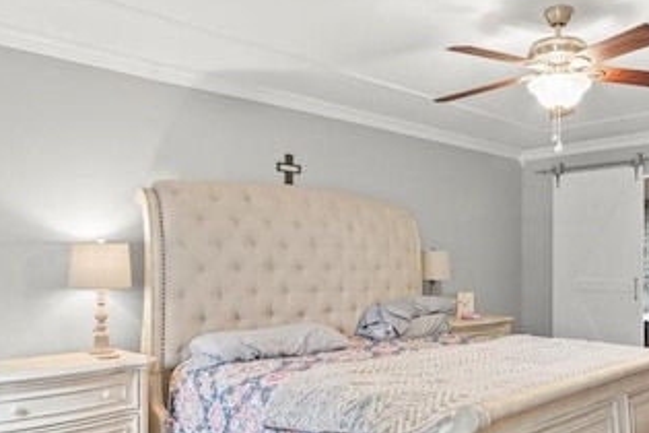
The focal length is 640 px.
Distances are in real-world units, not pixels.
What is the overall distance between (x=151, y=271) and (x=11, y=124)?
979mm

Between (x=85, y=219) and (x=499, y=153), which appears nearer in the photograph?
(x=85, y=219)

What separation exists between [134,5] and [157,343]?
1728 millimetres

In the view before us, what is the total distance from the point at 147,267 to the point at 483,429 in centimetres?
233

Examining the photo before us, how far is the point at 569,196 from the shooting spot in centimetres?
580

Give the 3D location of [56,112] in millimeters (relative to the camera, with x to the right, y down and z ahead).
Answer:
(-1348, -536, 3633)

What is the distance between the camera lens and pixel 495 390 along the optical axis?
2377 mm

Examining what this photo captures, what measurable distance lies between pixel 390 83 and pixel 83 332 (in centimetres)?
227

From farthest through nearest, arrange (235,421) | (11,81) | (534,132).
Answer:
(534,132) > (11,81) > (235,421)

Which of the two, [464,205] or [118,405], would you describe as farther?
[464,205]

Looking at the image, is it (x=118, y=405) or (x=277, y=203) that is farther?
(x=277, y=203)

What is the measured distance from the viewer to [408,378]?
2.74m

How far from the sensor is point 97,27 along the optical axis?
3370 millimetres

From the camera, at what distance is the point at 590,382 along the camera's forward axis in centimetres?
236

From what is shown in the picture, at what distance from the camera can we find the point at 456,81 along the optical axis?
13.0 ft

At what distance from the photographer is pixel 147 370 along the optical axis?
344 cm

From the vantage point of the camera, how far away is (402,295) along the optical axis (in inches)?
188

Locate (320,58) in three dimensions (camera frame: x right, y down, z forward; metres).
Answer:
(0.00, -0.89, 3.68)

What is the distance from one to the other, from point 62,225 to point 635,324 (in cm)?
449

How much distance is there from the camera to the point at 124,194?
3826 mm

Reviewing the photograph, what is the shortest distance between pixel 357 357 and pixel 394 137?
2259mm

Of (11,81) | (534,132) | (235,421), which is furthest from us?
(534,132)

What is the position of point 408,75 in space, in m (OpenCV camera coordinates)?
(0.53, -0.86, 3.87)
